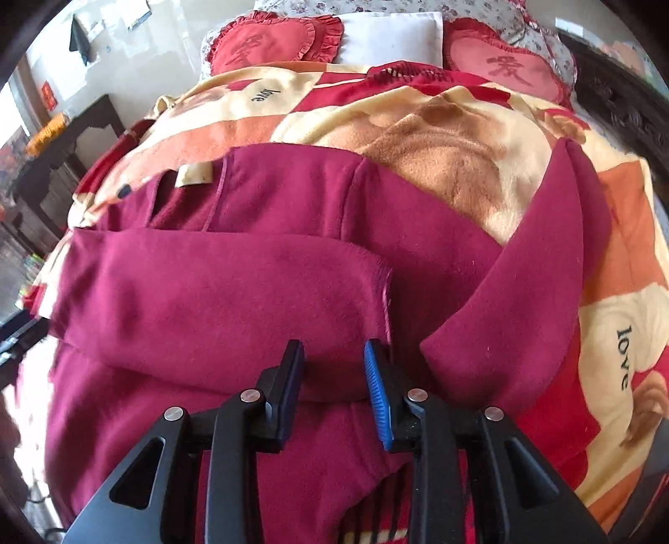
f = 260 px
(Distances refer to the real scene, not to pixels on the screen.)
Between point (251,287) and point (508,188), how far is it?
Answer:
about 17.8 centimeters
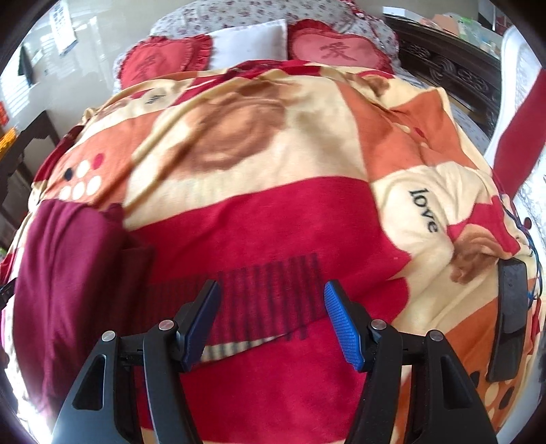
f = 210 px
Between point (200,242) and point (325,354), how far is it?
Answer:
about 12.9 centimeters
